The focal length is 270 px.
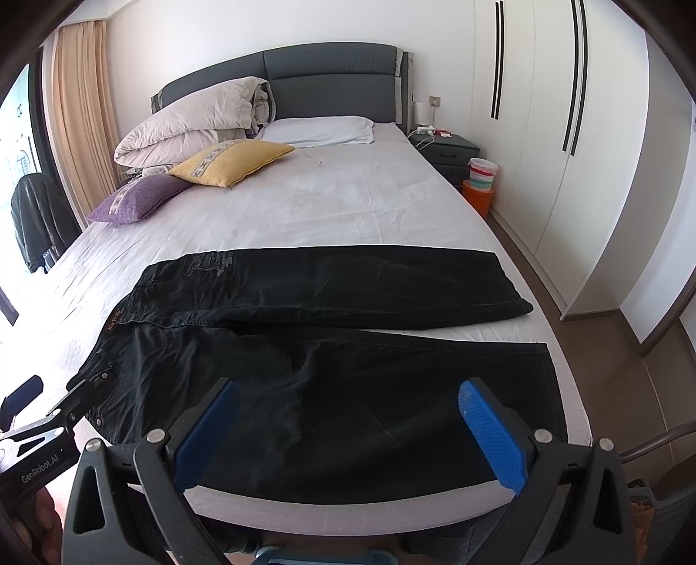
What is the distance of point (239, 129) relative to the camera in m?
1.227

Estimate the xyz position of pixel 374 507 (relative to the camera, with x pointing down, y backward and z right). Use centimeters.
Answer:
(20.6, -20.9, 2.9)

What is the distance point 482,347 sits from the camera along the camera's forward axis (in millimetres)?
316

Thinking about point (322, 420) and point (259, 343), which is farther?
point (259, 343)

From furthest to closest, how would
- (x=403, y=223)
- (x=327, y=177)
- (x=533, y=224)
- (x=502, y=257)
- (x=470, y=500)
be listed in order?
1. (x=533, y=224)
2. (x=327, y=177)
3. (x=403, y=223)
4. (x=502, y=257)
5. (x=470, y=500)

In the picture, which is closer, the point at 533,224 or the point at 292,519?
the point at 292,519

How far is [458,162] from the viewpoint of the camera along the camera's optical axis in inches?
61.79

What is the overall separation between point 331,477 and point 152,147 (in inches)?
71.13

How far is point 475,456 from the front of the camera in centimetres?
22.3

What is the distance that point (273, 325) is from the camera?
1.162 feet

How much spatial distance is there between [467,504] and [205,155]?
1.268 meters

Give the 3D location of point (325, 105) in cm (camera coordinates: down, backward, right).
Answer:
(-135.5, -148.2, -13.8)

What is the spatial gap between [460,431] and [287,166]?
3.398 ft

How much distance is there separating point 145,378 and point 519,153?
70.92 inches

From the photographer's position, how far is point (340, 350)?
326 millimetres

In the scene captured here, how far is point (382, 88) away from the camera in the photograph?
1.417 meters

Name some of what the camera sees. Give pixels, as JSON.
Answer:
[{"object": "white wardrobe", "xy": [565, 130]}]

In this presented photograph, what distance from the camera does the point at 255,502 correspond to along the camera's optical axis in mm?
211
